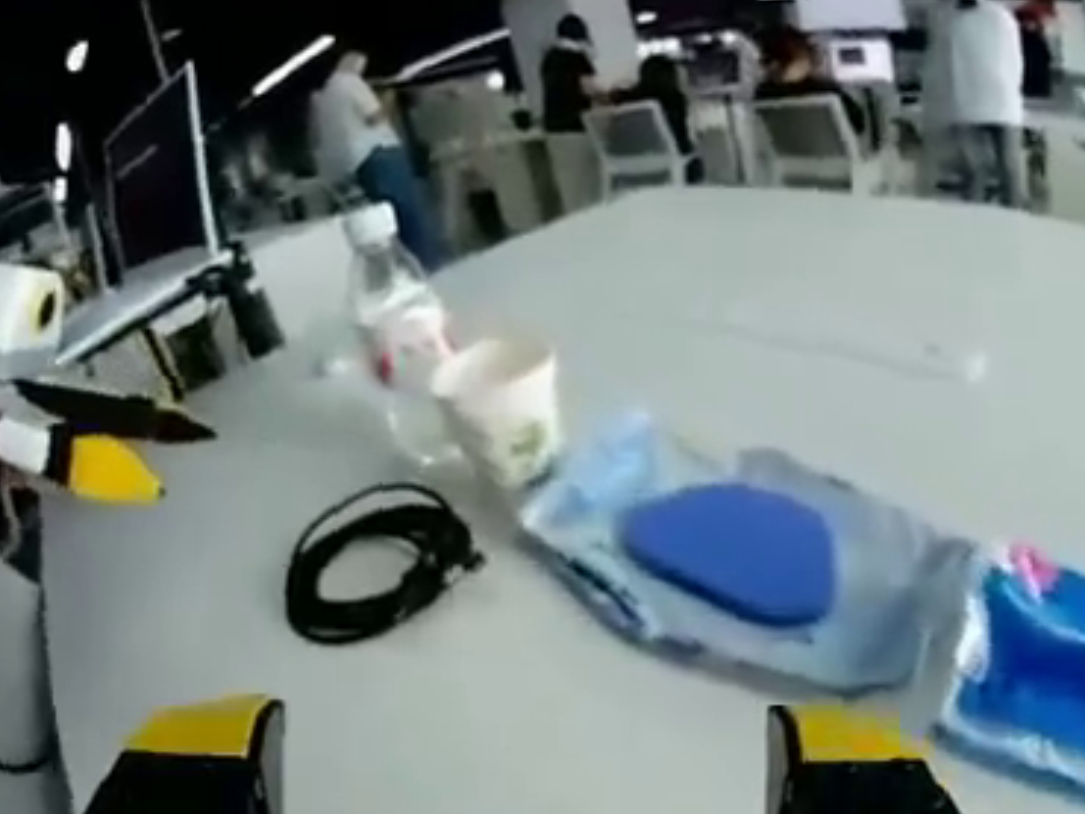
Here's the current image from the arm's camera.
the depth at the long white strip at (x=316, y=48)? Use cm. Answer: around 427.2 centimeters
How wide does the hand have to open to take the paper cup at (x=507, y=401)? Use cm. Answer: around 6.0 centimeters
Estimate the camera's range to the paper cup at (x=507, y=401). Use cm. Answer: around 32.0 centimeters
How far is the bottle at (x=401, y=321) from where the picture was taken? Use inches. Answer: around 14.5 inches
